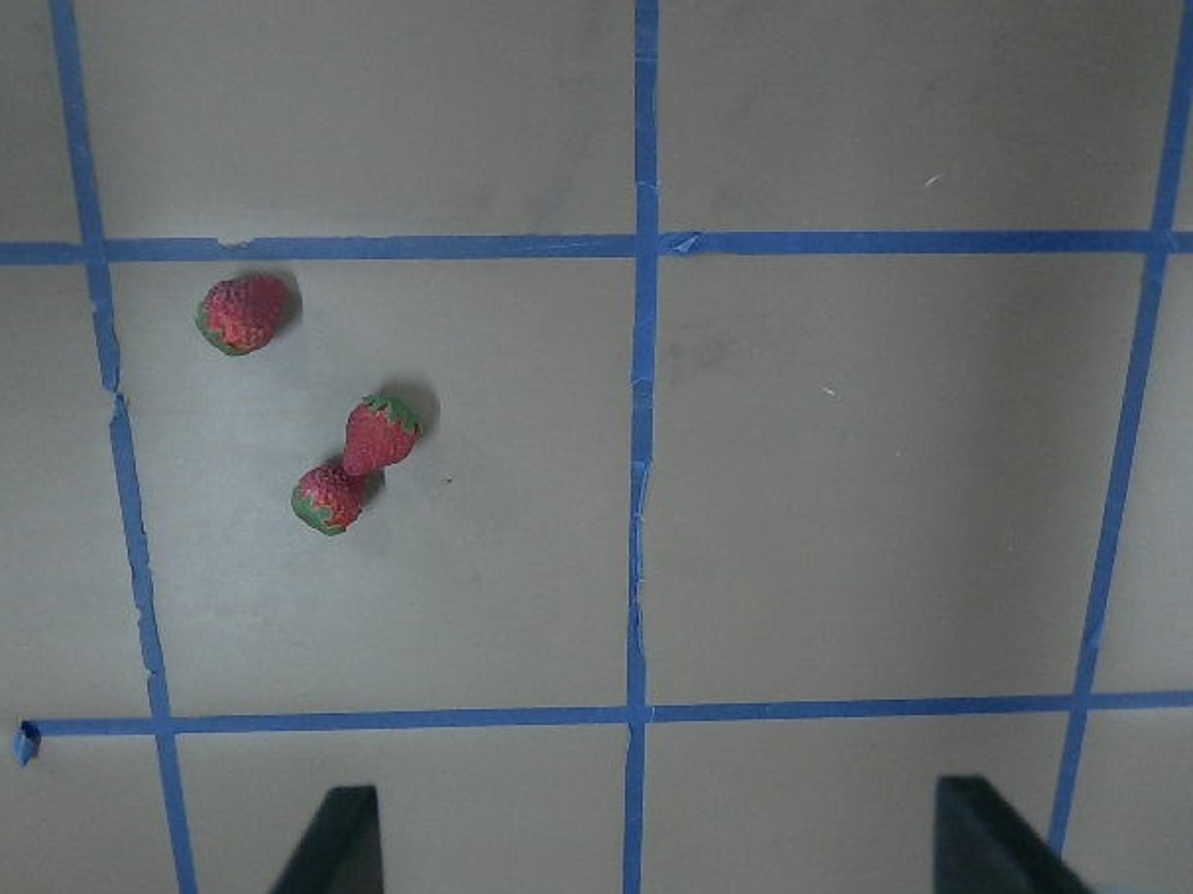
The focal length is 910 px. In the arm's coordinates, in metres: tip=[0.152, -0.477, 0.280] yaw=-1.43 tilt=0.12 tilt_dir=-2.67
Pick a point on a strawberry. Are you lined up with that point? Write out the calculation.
Strawberry: pixel (240, 309)
Spot straight below the gripper: (588, 467)
Gap right in the picture ~ -0.146 m
Gap up in the picture ~ 0.079 m
Picture right, in the arm's axes = (cos(yaw), sin(yaw)) = (cos(-1.43), sin(-1.43)) = (0.140, -0.990)
Picture up, in the arm's axes = (-sin(yaw), cos(yaw)) = (0.990, 0.140)
Move = gap right * picture right + gap up * picture up = -0.146 * (0.140, -0.990) + 0.079 * (0.990, 0.140) = (0.058, 0.156) m
Goal = tip + move = (0.152, -0.477) + (0.058, 0.156) = (0.210, -0.321) m
Length of the move = sqrt(0.058**2 + 0.156**2) = 0.166 m
Lined up (within 0.02 m)? 0.166 >= 0.02, so no
